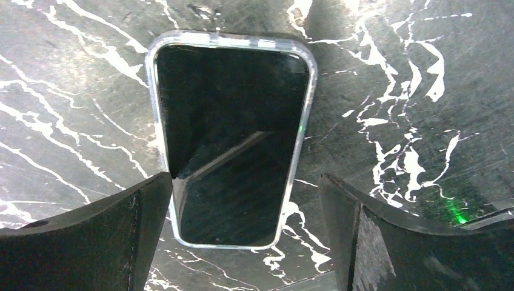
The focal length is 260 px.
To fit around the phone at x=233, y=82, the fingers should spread 81 mm.
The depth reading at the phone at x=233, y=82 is 124 mm.
